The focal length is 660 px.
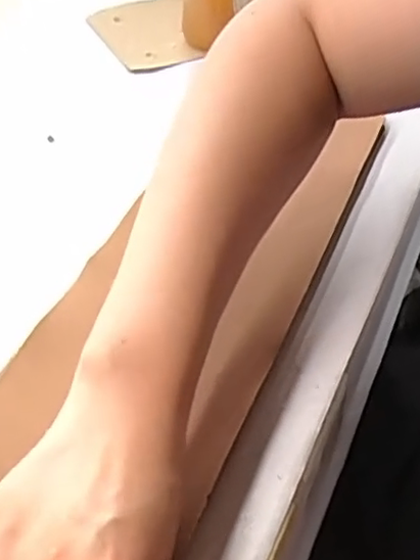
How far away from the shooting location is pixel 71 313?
1.258 feet

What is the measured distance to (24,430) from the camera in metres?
0.33

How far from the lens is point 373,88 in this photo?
0.35m

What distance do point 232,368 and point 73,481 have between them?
0.413 feet

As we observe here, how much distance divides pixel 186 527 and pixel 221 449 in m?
0.04

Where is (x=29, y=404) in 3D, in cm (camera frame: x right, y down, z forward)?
(-9.4, 6.6, 34.4)

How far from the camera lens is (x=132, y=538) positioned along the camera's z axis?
24.4cm

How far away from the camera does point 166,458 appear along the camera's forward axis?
267mm

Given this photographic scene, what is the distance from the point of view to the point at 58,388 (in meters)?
0.35

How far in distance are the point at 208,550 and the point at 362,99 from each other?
0.801 ft

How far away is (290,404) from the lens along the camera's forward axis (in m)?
0.34

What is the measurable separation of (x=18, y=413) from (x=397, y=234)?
10.26 inches

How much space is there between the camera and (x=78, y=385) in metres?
0.28

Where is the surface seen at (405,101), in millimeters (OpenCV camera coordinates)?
(103, -93, 347)

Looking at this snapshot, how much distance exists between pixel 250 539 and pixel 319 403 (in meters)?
0.08

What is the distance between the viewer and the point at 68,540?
23.7 centimetres

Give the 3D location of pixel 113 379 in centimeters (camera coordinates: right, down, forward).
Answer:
(-4.0, 4.3, 27.9)
